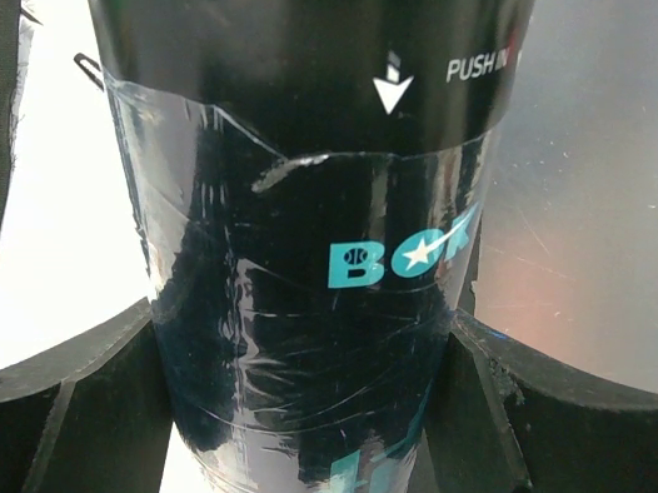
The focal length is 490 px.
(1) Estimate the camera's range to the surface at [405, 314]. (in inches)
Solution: Looks like 3.2 inches.
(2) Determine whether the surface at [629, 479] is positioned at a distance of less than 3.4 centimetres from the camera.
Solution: no
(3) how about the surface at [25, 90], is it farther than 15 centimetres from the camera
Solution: yes
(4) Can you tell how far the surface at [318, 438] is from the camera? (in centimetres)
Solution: It's 9.5 centimetres away.
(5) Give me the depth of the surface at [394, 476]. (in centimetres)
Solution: Maybe 11.9 centimetres.
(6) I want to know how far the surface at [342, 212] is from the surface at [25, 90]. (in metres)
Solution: Looks like 0.387 metres.
